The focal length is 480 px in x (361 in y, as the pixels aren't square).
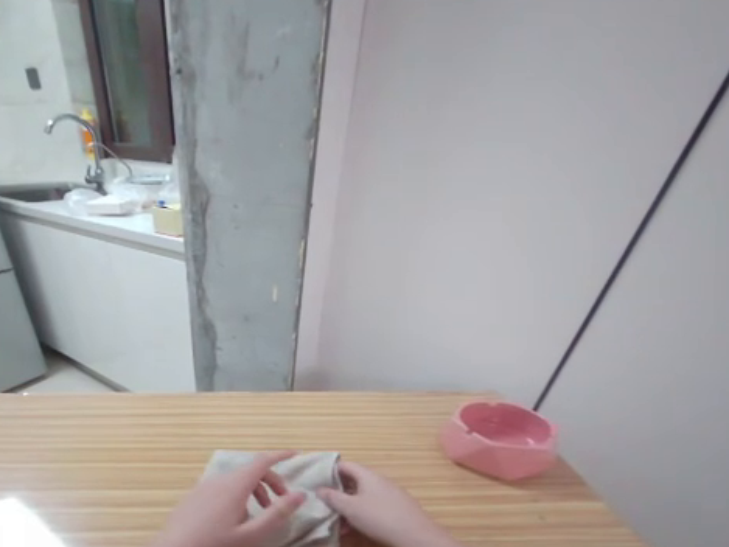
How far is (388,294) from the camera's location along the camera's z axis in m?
0.735

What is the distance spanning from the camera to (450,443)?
510 mm

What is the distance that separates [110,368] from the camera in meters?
1.555

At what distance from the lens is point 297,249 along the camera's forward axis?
28.32 inches

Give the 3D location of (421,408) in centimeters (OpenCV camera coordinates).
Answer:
(7.3, 22.3, 60.2)

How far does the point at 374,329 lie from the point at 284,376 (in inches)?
8.21

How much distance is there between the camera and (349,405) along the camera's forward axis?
0.586 metres

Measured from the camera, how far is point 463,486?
0.475 m

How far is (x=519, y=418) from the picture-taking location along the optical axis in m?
0.551

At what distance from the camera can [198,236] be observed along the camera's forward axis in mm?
821

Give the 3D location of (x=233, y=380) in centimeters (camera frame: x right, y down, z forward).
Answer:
(-26.4, 28.9, 93.5)

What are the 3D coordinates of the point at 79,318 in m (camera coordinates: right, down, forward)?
(-0.959, 0.182, 1.472)

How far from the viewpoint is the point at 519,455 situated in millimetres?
485

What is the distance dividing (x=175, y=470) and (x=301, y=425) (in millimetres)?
162
